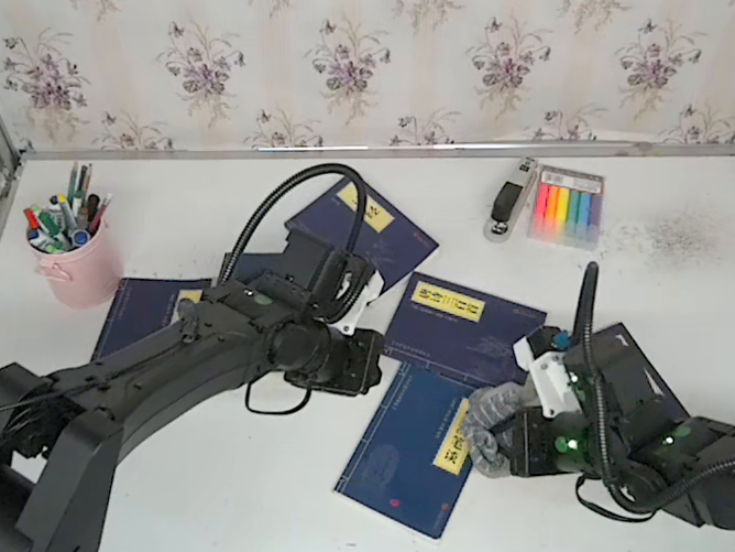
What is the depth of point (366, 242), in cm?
111.4
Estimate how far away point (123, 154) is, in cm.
127.1
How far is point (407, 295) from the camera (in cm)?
106.0
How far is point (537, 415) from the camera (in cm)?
79.4
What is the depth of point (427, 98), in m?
1.225
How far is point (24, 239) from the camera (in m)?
0.988
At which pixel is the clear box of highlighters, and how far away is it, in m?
(567, 206), 1.159 m
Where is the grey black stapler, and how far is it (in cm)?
(507, 210), 109.9 cm
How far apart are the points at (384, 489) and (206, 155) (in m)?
0.619
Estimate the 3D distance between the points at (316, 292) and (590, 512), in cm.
32.8
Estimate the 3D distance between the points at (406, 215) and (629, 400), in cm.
50.0
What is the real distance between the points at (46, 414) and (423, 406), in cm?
52.8
